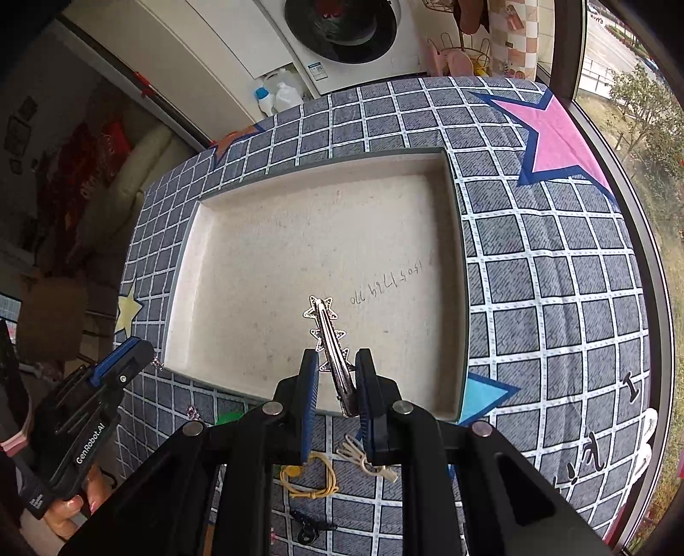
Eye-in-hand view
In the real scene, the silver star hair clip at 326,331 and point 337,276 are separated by 10.0 centimetres, point to point.
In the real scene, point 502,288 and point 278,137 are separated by 32.8 centimetres, point to point.
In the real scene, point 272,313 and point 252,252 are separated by 7.5 centimetres, point to point.
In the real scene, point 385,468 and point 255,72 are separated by 156.7 centimetres, point to point.
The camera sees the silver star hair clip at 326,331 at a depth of 13.0 centimetres.
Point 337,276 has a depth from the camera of 22.4 centimetres.
